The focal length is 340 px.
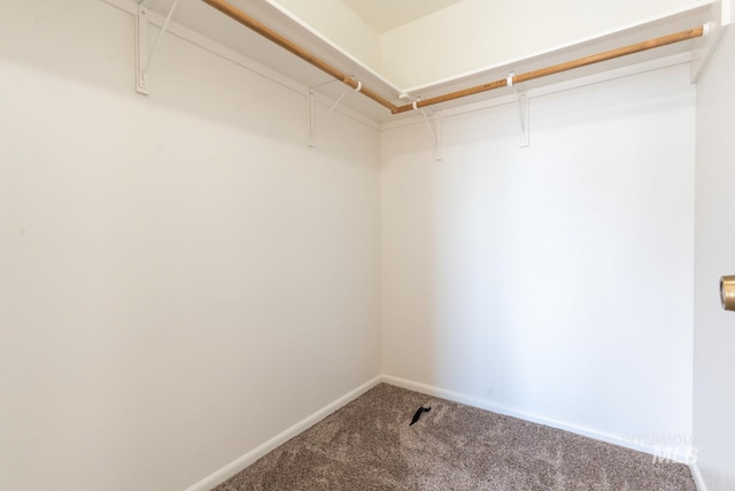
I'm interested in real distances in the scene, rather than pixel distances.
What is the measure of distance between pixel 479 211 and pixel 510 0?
1.34 m

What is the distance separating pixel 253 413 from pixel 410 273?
4.75 ft

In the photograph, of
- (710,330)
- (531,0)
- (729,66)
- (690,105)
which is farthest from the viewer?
(531,0)

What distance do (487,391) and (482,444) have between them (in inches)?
17.7

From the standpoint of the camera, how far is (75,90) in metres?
1.22

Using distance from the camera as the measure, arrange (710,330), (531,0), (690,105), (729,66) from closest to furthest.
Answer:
(729,66)
(710,330)
(690,105)
(531,0)

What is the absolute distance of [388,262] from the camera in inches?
110

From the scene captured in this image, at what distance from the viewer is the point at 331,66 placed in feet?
6.32

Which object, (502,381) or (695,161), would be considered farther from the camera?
(502,381)

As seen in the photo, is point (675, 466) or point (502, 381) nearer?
point (675, 466)

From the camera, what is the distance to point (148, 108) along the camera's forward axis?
1.42m

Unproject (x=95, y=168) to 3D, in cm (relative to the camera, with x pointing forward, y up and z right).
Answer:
(127, 29, -101)

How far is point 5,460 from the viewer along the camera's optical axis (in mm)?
1082

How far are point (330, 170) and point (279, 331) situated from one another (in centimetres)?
108

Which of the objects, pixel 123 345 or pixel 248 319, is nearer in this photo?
pixel 123 345

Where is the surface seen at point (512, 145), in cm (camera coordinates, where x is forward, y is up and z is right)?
(222, 64, 94)

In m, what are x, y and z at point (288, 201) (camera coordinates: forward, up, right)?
(2.01, 0.26, -0.46)

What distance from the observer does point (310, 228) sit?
85.0 inches

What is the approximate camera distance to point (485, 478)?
1.70 meters

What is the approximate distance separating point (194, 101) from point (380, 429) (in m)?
2.07

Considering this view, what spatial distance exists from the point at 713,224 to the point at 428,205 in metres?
1.53

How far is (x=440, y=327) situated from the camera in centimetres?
256

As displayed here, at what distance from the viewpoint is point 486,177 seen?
2.33m
